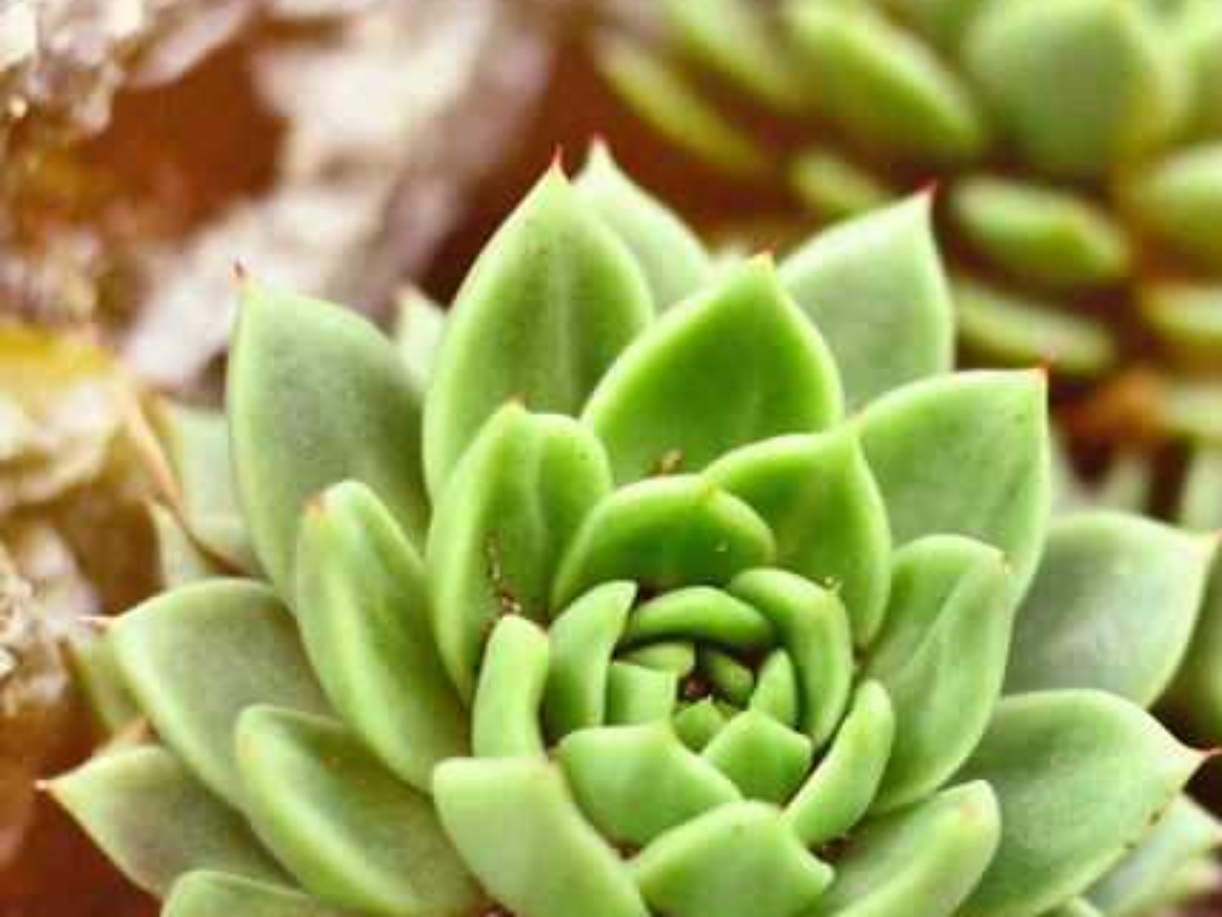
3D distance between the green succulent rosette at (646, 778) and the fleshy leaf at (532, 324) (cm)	5.1
